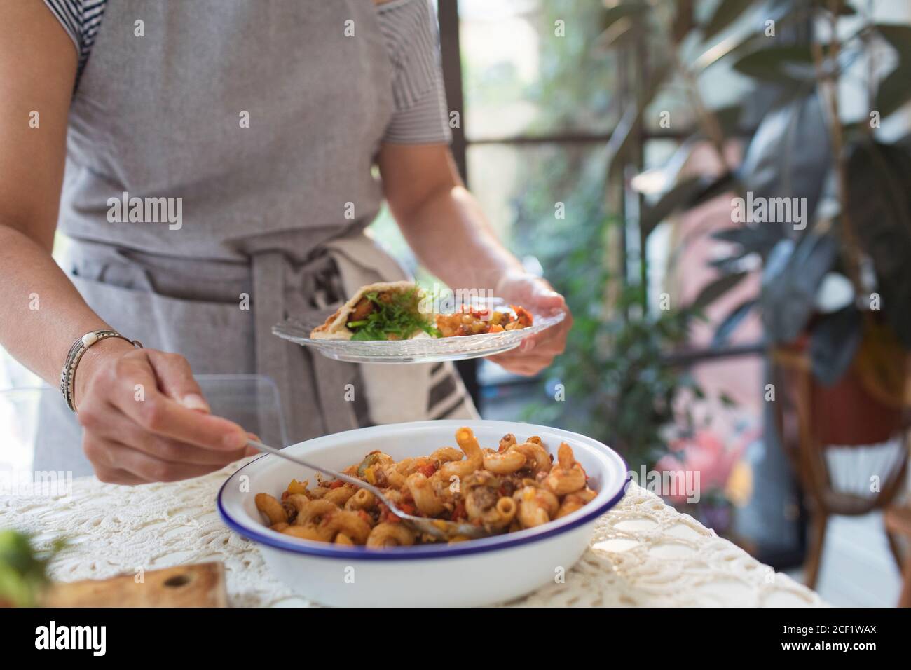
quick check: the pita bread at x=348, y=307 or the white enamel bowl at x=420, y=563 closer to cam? the white enamel bowl
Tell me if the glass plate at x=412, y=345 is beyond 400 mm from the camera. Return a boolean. true
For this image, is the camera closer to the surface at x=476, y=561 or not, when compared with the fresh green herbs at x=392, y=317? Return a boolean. true
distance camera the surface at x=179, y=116 1082 mm
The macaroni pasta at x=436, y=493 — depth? 808 mm
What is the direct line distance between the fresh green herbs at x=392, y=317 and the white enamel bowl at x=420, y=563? 311 mm
